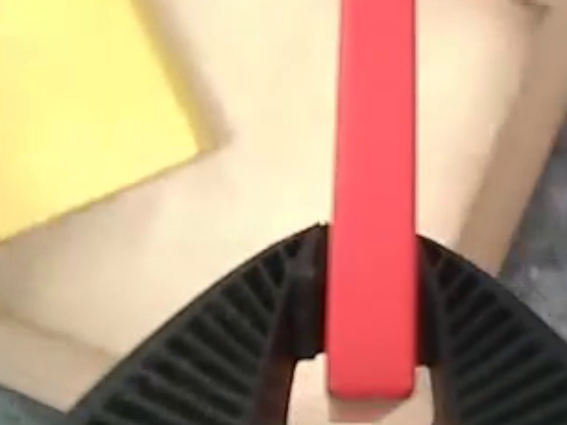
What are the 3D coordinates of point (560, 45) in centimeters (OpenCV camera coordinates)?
(5.5, -3.3, 15.8)

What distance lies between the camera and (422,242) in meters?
0.12

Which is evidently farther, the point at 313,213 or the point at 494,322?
the point at 313,213

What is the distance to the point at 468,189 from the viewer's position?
0.555 ft

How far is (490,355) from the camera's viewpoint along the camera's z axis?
0.333 feet

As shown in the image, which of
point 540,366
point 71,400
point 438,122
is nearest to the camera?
point 540,366

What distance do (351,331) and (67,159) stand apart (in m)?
0.10

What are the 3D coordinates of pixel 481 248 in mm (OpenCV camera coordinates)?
(40, 8, 167)

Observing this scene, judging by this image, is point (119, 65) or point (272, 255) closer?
point (272, 255)

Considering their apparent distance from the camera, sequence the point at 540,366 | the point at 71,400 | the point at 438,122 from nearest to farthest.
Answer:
1. the point at 540,366
2. the point at 438,122
3. the point at 71,400

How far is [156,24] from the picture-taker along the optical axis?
0.579ft

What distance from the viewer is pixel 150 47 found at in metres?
0.17

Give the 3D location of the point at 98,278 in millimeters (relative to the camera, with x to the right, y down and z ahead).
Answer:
(-39, 14, 190)

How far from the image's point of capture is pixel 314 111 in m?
0.17

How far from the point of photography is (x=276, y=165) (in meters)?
0.18

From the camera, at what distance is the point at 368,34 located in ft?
0.35

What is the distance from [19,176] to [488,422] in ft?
0.41

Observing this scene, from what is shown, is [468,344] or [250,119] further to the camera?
[250,119]

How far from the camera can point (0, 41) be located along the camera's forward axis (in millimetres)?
181

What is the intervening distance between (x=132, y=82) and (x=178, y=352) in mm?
87

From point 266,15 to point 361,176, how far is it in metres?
0.08

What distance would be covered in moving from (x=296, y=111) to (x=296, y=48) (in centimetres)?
1.3

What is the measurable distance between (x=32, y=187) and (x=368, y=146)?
10.0cm
